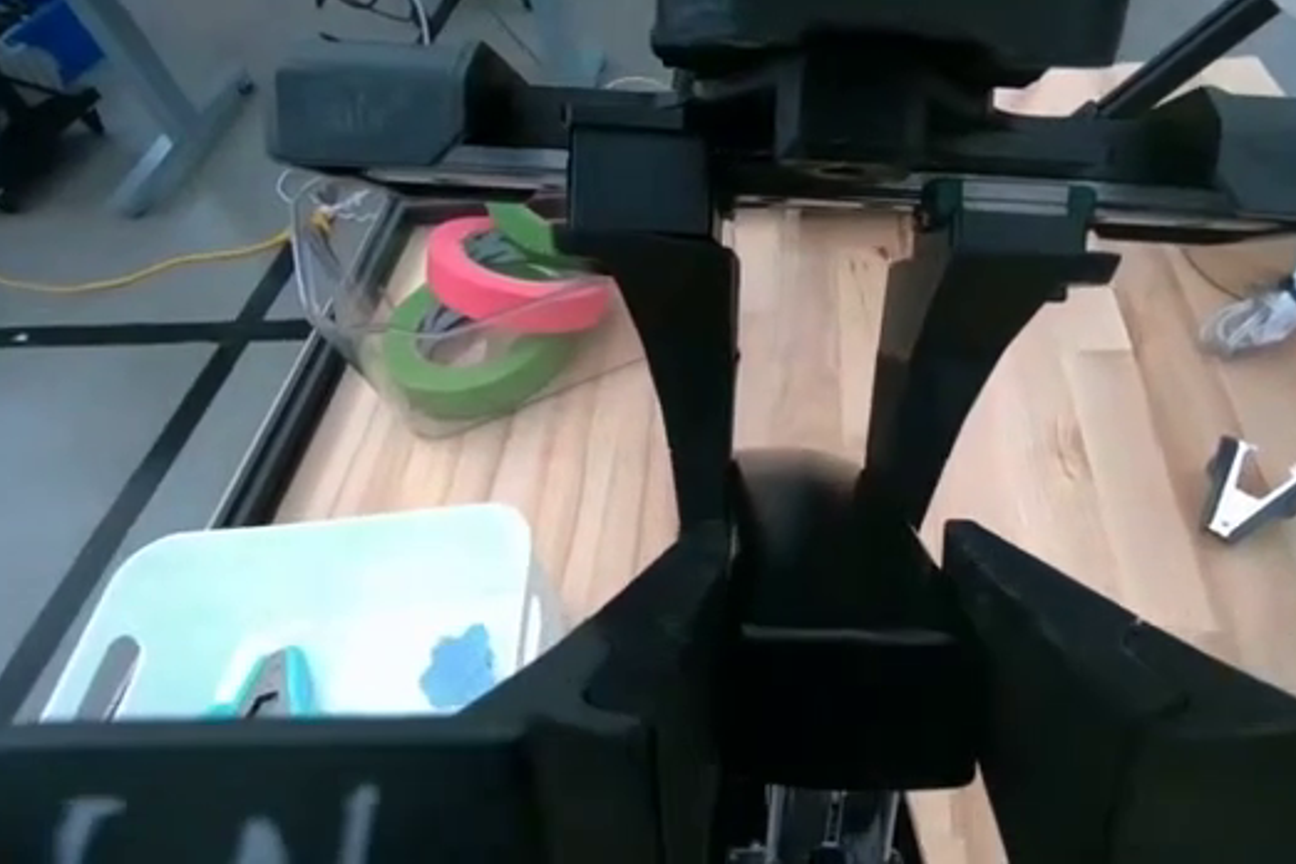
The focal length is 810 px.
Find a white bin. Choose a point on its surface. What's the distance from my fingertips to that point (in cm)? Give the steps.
Where the fingertips would meet: at (843, 564), depth ≈ 11.0 cm
White bin: at (291, 602), depth ≈ 41.0 cm
Ahead = object depth - fingertip depth = 41.0 - 11.0 = 30.0 cm
Right of the fingertips ≈ -25.5 cm
Down from the fingertips ≈ 7.3 cm
Distance = √(ahead² + right² + down²) = √(30.0² + (-25.5)² + 7.3²) = 40.0 cm
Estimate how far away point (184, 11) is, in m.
3.014
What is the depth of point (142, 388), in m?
1.781
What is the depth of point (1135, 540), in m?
0.425
